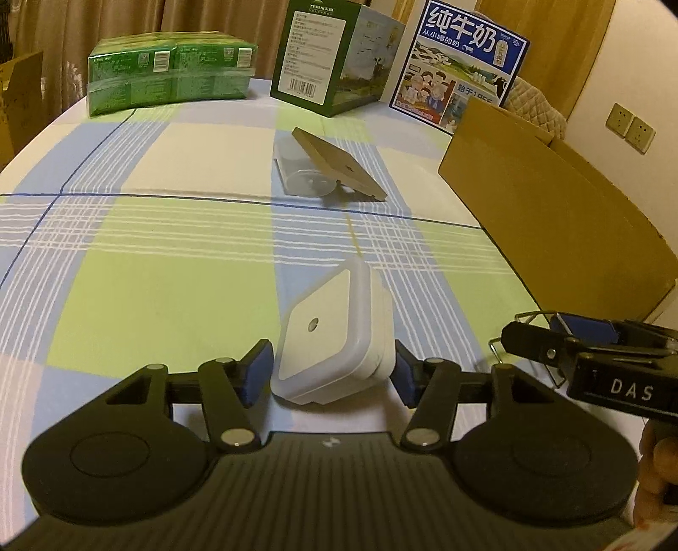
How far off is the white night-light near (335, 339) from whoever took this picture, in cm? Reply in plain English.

The depth of the white night-light near (335, 339) is 12.7 cm.

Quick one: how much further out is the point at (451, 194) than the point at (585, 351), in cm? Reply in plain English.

Along the optical axis, the point at (451, 194) lies beyond the point at (585, 351) by 28.4 cm.

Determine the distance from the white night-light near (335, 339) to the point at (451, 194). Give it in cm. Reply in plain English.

Taking depth into account, the white night-light near (335, 339) and the point at (451, 194) are 33.2 cm apart.

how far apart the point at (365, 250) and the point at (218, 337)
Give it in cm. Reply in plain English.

The point at (365, 250) and the point at (218, 337) are 14.2 cm apart.

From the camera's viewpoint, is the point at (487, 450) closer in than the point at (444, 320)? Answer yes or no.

yes

